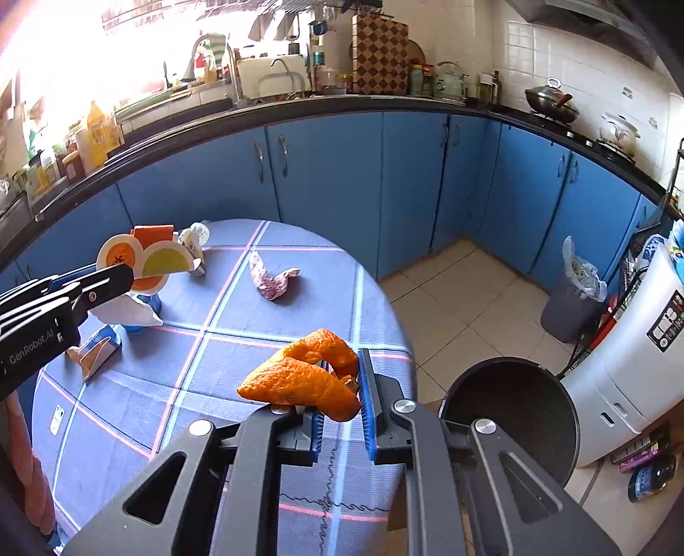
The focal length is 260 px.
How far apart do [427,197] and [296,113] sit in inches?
26.81

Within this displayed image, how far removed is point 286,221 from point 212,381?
57.4 cm

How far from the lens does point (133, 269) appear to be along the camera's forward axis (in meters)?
0.128

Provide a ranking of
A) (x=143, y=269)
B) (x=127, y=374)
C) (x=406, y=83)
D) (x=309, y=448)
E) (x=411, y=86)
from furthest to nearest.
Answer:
(x=411, y=86) > (x=406, y=83) > (x=127, y=374) > (x=143, y=269) > (x=309, y=448)

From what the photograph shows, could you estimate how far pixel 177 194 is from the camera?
1.593ft

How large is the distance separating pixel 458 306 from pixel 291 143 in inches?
36.40

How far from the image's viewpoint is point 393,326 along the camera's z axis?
265 millimetres

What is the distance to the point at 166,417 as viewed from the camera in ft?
0.621

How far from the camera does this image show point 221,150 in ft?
1.607

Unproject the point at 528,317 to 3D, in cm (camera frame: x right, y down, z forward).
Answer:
(87.5, 12.8, 100.4)

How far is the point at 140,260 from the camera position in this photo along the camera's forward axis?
13.2 centimetres

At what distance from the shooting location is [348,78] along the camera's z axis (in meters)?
0.913

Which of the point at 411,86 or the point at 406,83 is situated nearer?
the point at 406,83

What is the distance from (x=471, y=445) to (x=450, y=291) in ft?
3.886

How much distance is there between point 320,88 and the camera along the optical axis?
91.1 centimetres

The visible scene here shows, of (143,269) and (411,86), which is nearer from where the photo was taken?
(143,269)

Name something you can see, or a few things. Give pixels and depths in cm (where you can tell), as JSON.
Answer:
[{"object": "grey lined bin", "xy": [573, 295]}, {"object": "pink wrapper", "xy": [275, 281], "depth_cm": 29.3}, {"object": "orange peel", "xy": [304, 376], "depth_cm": 8.0}, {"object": "black trash bin", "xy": [513, 410], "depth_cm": 32.3}]

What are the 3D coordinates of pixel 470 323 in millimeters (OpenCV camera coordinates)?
(538, 139, 1009)
